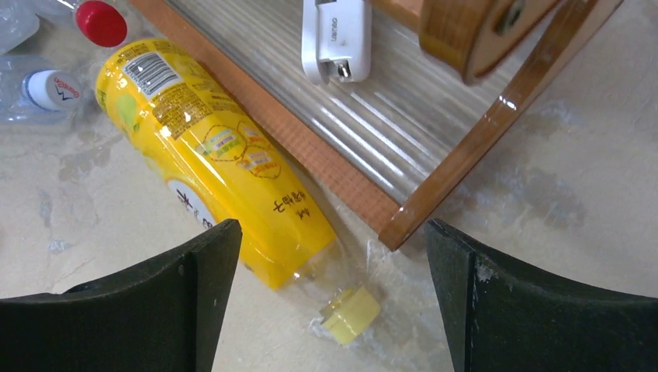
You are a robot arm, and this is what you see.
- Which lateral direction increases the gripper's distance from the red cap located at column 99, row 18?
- right
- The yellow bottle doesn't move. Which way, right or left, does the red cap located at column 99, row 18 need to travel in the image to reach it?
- right
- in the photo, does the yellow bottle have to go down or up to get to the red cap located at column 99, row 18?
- up
